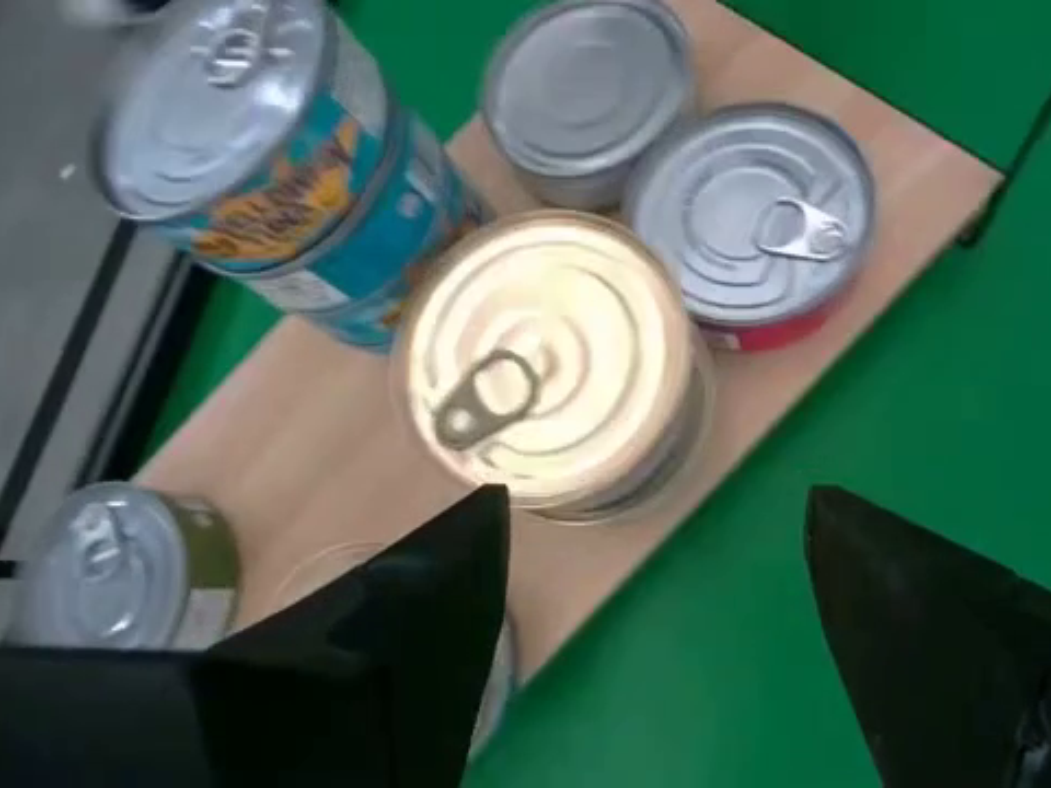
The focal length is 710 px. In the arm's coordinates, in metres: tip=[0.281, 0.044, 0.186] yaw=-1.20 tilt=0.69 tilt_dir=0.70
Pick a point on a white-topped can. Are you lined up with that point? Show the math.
White-topped can: at (555, 381)
Where the gripper would land if lowered straight down: (733, 581)
Gap right in the image: about -0.038 m
Gap up in the image: about 0.049 m
Image right, in the arm's axes = (cos(yaw), sin(yaw)) = (cos(-1.20), sin(-1.20)) = (0.362, -0.932)
Image up, in the arm's axes = (-sin(yaw), cos(yaw)) = (0.932, 0.362)
Move = gap right * image right + gap up * image up = -0.038 * (0.362, -0.932) + 0.049 * (0.932, 0.362) = (0.032, 0.053) m
New position = tip + move = (0.281, 0.044) + (0.032, 0.053) = (0.313, 0.097) m
Distance to move = sqrt(0.032^2 + 0.053^2) = 0.062 m
Lined up (within 0.02 m)? 0.062 >= 0.02, so no
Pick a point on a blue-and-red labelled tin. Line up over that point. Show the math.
Blue-and-red labelled tin: at (241, 132)
Where the gripper would land if lowered straight down: (733, 581)
Gap right in the image: about -0.110 m
Gap up in the image: about 0.110 m
Image right, in the arm's axes = (cos(yaw), sin(yaw)) = (cos(-1.20), sin(-1.20)) = (0.362, -0.932)
Image up, in the arm's axes = (-sin(yaw), cos(yaw)) = (0.932, 0.362)
Move = gap right * image right + gap up * image up = -0.110 * (0.362, -0.932) + 0.110 * (0.932, 0.362) = (0.063, 0.142) m
New position = tip + move = (0.281, 0.044) + (0.063, 0.142) = (0.344, 0.186) m
Distance to move = sqrt(0.063^2 + 0.142^2) = 0.155 m
Lined up before the move (within 0.02 m)? 0.155 >= 0.02, so no
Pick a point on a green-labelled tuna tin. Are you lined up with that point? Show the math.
Green-labelled tuna tin: at (130, 576)
Where the gripper would land if lowered straight down: (733, 581)
Gap right in the image: about -0.237 m
Gap up in the image: about 0.002 m
Image right, in the arm's axes = (cos(yaw), sin(yaw)) = (cos(-1.20), sin(-1.20)) = (0.362, -0.932)
Image up, in the arm's axes = (-sin(yaw), cos(yaw)) = (0.932, 0.362)
Move = gap right * image right + gap up * image up = -0.237 * (0.362, -0.932) + 0.002 * (0.932, 0.362) = (-0.084, 0.222) m
New position = tip + move = (0.281, 0.044) + (-0.084, 0.222) = (0.197, 0.266) m
Distance to move = sqrt((-0.084)^2 + 0.222^2) = 0.237 m
Lined up (within 0.02 m)? 0.237 >= 0.02, so no
